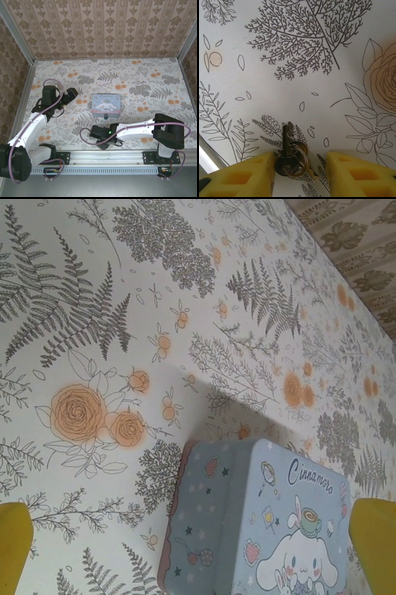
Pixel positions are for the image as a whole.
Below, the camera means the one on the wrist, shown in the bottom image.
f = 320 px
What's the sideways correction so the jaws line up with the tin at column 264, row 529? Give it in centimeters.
5.4 cm right.

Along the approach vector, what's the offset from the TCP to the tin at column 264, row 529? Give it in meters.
Approx. 0.093 m.

